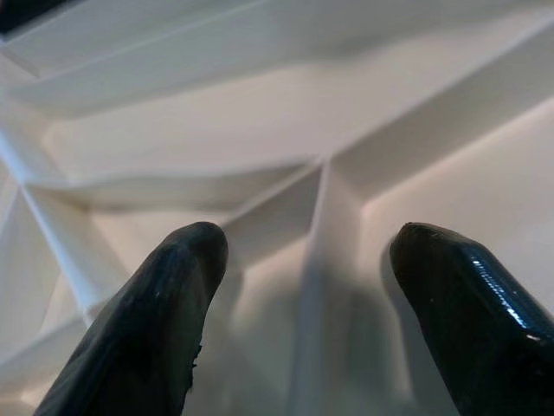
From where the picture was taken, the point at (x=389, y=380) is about 3.6 inches away.
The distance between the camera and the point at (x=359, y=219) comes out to 4.4 inches.
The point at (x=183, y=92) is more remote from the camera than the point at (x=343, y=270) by 2.7 inches.
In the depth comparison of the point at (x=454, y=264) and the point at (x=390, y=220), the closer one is the point at (x=454, y=264).
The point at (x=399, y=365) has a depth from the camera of 3.6 inches.
